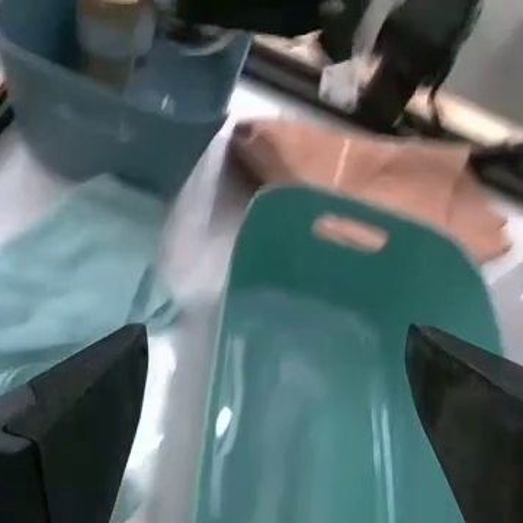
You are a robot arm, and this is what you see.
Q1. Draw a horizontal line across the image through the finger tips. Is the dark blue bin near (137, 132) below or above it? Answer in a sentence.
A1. In the image, the dark blue bin near (137, 132) is above the finger tips.

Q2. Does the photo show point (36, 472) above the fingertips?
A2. No.

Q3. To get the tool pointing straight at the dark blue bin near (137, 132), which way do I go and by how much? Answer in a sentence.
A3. That's 3.5 inches to the left and 1.1 inches up.

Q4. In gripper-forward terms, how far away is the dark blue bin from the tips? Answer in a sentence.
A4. The dark blue bin is 11.0 inches ahead.

